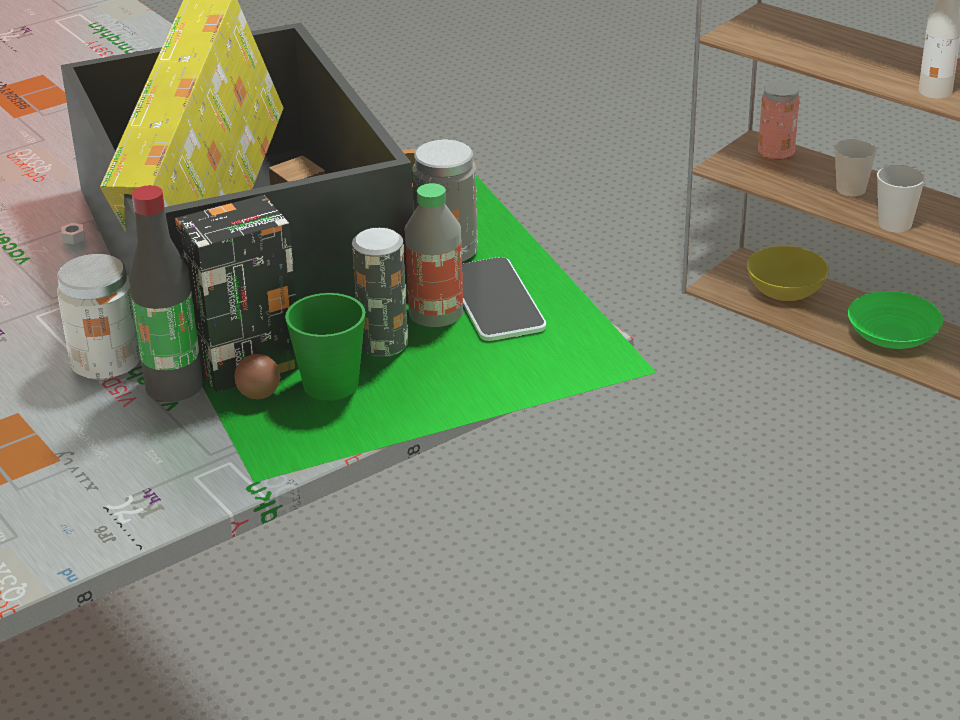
**What distance is the spot at pixel x=515, y=7 from the camera at?**
Relative to the camera, the spot at pixel x=515, y=7 sits at a depth of 5.04 meters.

**What distance is the cup near x=327, y=343 from the camera at?**
Relative to the camera, the cup near x=327, y=343 sits at a depth of 1.82 meters.

**What distance is the box near x=239, y=285 from the camera at?**
Relative to the camera, the box near x=239, y=285 sits at a depth of 1.84 meters.

**What distance is the nut near x=73, y=233 from the camera at?**
Relative to the camera, the nut near x=73, y=233 sits at a depth of 2.14 meters.

**What distance is the spot at pixel x=847, y=126 from the camera at?**
Relative to the camera, the spot at pixel x=847, y=126 sits at a depth of 4.41 meters.

**What distance is the spot at pixel x=267, y=313 from the camera at?**
Relative to the camera, the spot at pixel x=267, y=313 sits at a depth of 1.87 meters.

**Along the viewing direction, how far away is the spot at pixel x=572, y=10?**
The camera is separated from the spot at pixel x=572, y=10 by 5.01 meters.

